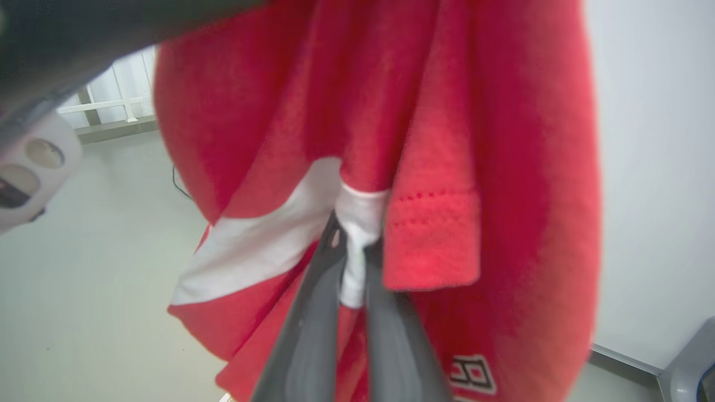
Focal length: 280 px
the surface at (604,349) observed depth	54.4 cm.
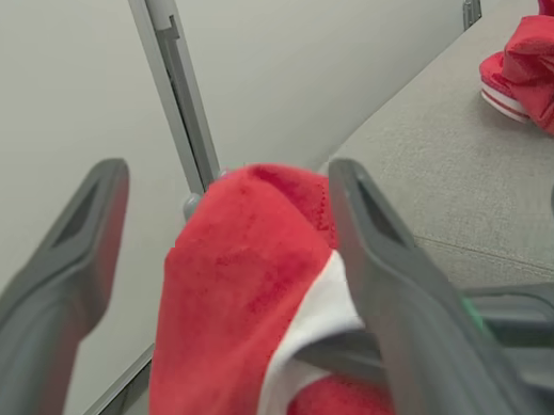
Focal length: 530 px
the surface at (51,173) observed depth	60.0 cm.
